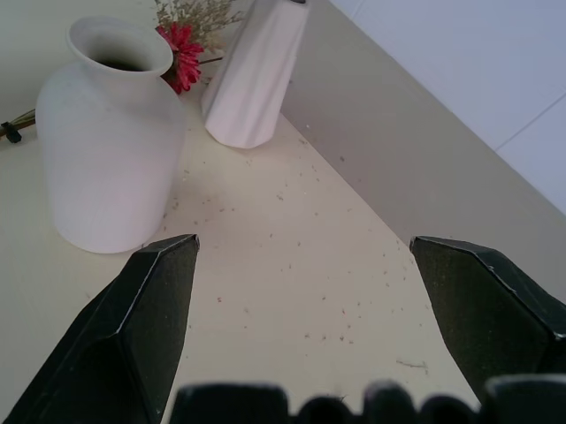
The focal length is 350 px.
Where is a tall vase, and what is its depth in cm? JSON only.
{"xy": [110, 118], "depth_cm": 17.1}
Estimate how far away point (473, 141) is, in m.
0.644
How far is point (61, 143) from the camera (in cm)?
18.1
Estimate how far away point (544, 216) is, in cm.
62.2
